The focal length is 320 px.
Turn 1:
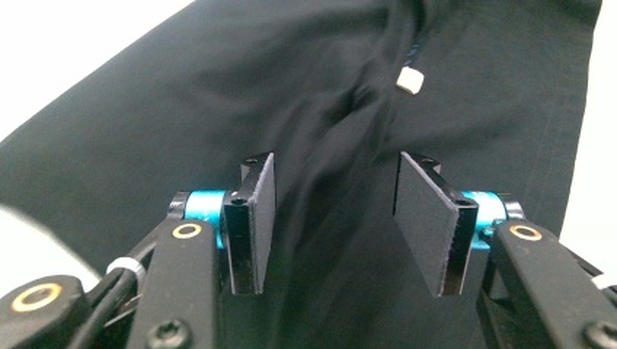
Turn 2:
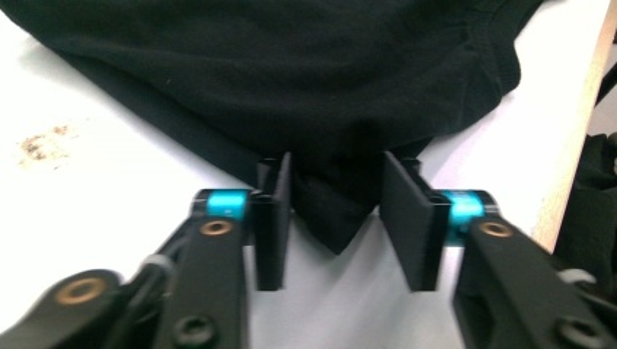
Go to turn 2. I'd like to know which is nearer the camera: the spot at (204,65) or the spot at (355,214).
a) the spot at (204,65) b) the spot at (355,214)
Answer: b
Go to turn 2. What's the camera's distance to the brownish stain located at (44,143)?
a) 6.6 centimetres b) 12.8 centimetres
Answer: b
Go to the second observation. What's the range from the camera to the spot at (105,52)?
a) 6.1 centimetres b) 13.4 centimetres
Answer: b
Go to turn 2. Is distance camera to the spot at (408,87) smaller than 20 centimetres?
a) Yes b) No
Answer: a
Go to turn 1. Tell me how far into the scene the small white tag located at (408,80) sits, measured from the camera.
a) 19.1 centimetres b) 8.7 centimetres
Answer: a
